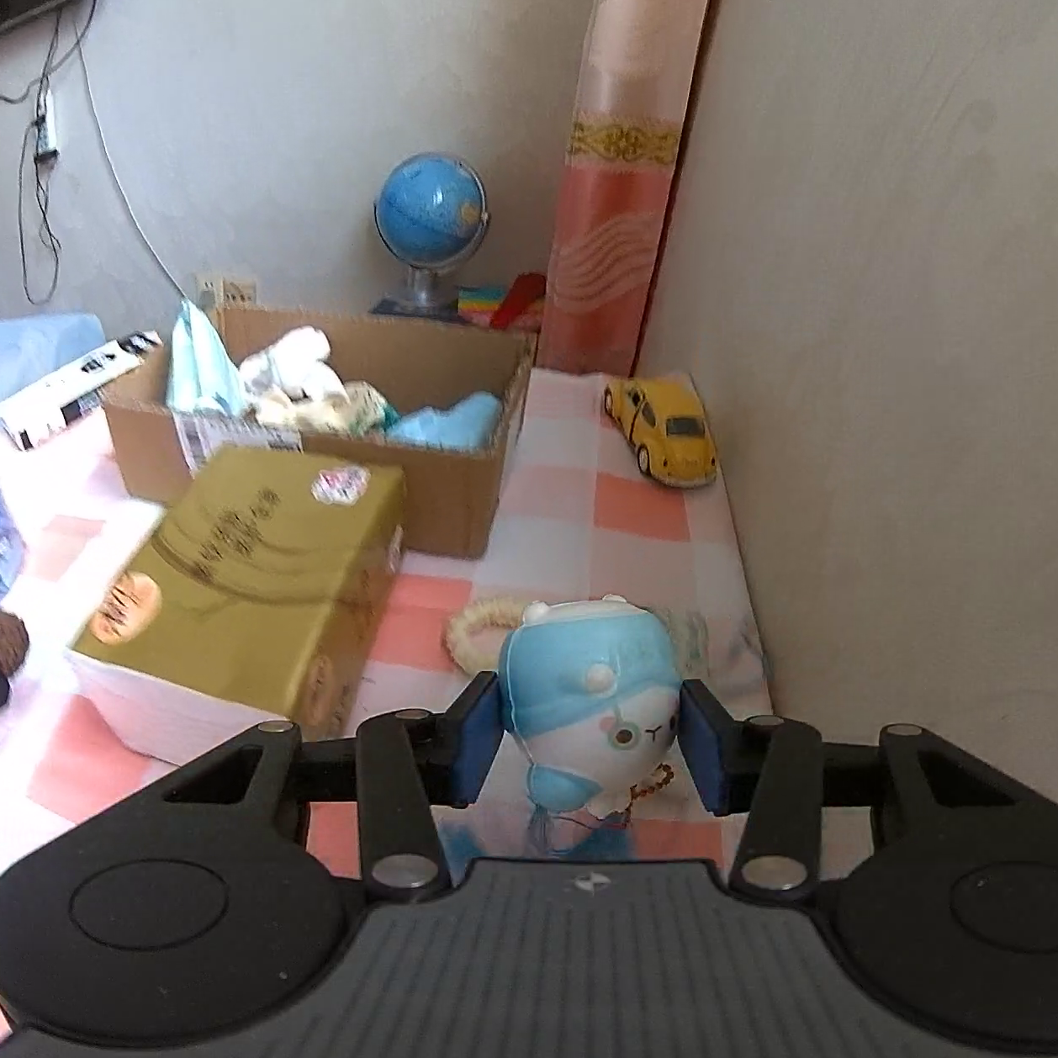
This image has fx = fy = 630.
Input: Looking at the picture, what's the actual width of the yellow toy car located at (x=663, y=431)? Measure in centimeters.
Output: I'd say 5.3 centimeters.
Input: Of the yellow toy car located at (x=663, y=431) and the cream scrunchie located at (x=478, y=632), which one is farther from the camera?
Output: The yellow toy car is more distant.
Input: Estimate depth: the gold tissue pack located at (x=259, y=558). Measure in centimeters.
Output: Close to 20.3 centimeters.
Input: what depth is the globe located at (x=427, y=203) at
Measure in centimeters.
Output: I'd say 92.7 centimeters.
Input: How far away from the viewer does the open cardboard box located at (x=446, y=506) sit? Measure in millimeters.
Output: Approximately 286 millimeters.
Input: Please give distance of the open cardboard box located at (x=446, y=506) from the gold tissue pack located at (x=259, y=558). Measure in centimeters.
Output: About 10.0 centimeters, straight-line.
